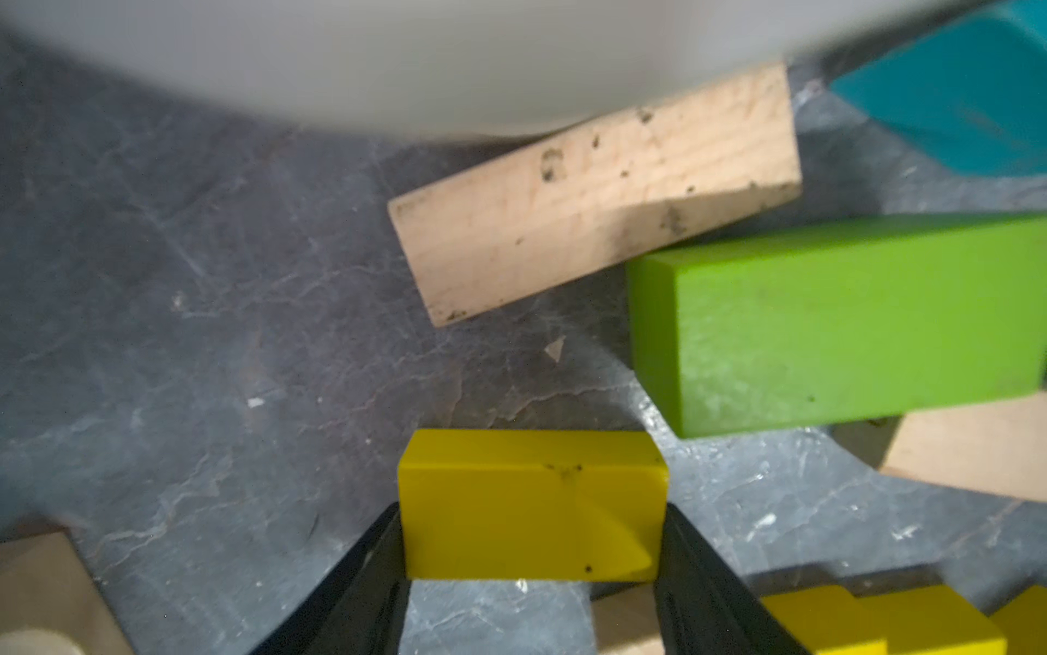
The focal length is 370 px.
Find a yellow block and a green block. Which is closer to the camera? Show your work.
Yellow block: pixel (543, 503), depth ≈ 8.3 cm
Green block: pixel (841, 321), depth ≈ 5.8 cm
Compare the depths: 5.8 < 8.3
Closer to the camera: green block
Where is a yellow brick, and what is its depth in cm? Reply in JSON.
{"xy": [823, 617], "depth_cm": 9.7}
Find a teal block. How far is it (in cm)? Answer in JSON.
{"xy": [957, 89], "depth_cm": 6.1}
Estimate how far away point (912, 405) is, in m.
0.060
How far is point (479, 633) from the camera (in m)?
0.106
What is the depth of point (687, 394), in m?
0.060
